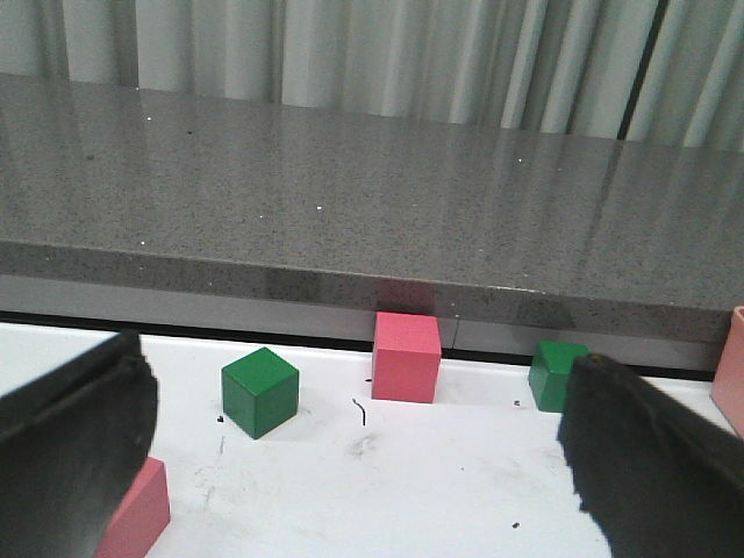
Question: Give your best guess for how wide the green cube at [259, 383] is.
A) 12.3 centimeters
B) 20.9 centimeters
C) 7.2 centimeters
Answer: C)

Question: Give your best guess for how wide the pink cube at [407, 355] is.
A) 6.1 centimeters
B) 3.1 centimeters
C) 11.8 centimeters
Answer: A)

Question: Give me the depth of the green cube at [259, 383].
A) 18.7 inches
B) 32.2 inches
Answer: A)

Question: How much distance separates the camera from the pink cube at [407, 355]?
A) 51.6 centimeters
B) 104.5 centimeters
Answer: A)

